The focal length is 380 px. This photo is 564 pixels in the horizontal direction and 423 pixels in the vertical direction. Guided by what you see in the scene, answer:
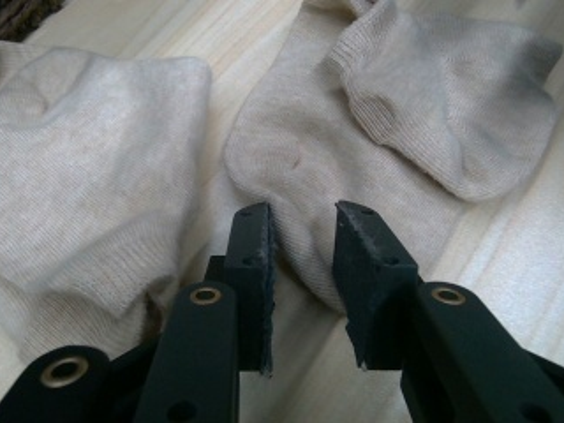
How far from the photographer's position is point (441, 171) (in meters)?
0.107

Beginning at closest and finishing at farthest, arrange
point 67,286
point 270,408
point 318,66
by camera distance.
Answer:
1. point 67,286
2. point 270,408
3. point 318,66

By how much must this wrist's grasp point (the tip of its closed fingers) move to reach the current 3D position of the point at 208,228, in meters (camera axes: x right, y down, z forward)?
(-0.029, -0.002, 0.005)

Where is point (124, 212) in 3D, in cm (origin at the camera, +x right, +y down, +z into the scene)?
(-4.3, 0.0, 10.3)

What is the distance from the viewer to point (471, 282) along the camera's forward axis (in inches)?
4.44

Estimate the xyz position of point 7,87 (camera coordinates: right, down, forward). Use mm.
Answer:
(-94, -43, 128)

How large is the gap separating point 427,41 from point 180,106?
0.269 ft

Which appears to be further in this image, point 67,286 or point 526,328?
point 526,328

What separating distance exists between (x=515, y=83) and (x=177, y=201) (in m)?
0.115

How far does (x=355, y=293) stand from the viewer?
8.1 centimetres

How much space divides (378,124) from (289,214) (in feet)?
0.115

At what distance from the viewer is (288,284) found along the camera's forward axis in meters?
0.105

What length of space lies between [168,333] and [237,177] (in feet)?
0.185

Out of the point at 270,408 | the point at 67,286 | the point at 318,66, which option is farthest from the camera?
the point at 318,66

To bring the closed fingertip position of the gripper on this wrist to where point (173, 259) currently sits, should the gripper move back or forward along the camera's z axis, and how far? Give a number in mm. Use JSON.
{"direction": "back", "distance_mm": 23}

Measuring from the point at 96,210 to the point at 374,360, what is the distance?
0.081 m

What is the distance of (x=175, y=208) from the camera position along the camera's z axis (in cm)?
10.3

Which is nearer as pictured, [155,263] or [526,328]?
[155,263]

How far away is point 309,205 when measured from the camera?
0.103 metres

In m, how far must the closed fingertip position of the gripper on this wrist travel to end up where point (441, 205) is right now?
0.044

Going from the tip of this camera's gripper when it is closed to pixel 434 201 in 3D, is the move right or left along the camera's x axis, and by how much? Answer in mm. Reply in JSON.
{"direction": "right", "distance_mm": 38}

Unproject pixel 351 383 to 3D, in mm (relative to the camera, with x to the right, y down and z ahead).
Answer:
(19, 47, 104)

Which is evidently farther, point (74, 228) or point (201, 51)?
point (201, 51)

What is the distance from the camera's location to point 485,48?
0.131 m

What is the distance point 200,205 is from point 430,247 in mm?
70

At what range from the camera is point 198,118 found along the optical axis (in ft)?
0.385

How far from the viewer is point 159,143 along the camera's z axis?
0.112 m
